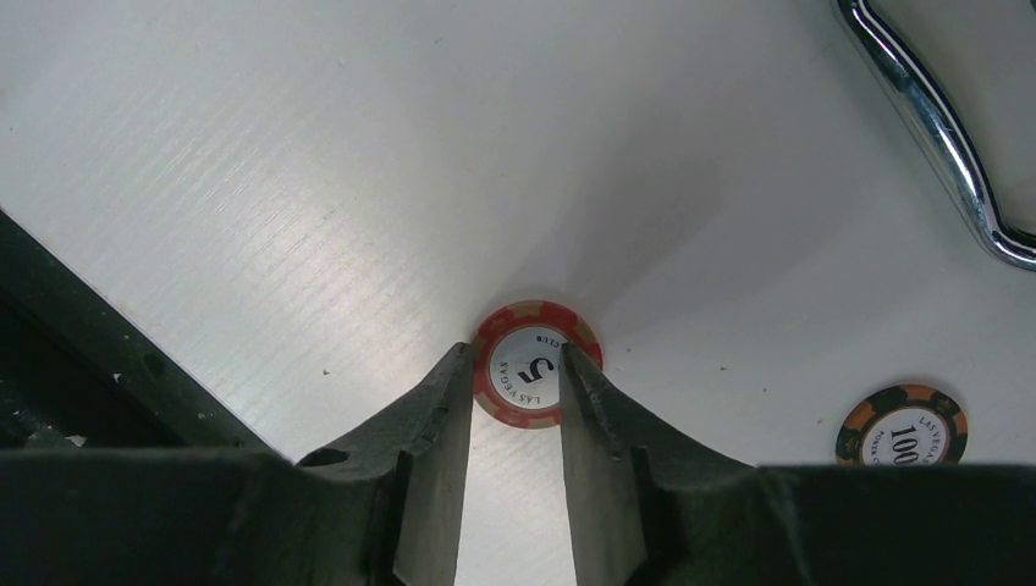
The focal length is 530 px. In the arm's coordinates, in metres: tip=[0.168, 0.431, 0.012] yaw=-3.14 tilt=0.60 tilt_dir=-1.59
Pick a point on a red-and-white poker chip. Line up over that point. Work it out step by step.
Red-and-white poker chip: pixel (523, 335)
Where the gripper would land: (516, 349)
Offset right in the picture: about 0.002 m
Offset up in the picture: about 0.004 m
Picture right, in the arm's axes = (cos(yaw), sin(yaw)) = (cos(-3.14), sin(-3.14)) = (-1.000, -0.002)
Picture up, in the arm's axes = (-sin(yaw), cos(yaw)) = (0.002, -1.000)
Move = offset right * picture right + offset up * picture up = 0.002 * (-1.000, -0.002) + 0.004 * (0.002, -1.000) = (-0.002, -0.004) m
Goal = tip + move = (0.168, 0.431) + (-0.002, -0.004) = (0.166, 0.427) m
Length of the move = sqrt((-0.002)^2 + (-0.004)^2) = 0.004 m
Already lined up (within 0.02 m)? 0.004 < 0.02, so yes
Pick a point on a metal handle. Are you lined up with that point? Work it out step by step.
Metal handle: pixel (915, 92)
Where the gripper would land: (516, 349)
Offset right in the picture: about 0.099 m
Offset up in the picture: about 0.070 m
Picture right, in the arm's axes = (cos(yaw), sin(yaw)) = (cos(-3.14), sin(-3.14)) = (-1.000, -0.002)
Picture up, in the arm's axes = (-sin(yaw), cos(yaw)) = (0.002, -1.000)
Move = offset right * picture right + offset up * picture up = 0.099 * (-1.000, -0.002) + 0.070 * (0.002, -1.000) = (-0.099, -0.070) m
Goal = tip + move = (0.168, 0.431) + (-0.099, -0.070) = (0.069, 0.361) m
Length of the move = sqrt((-0.099)^2 + (-0.070)^2) = 0.121 m
Lined up (within 0.02 m)? 0.121 >= 0.02, so no
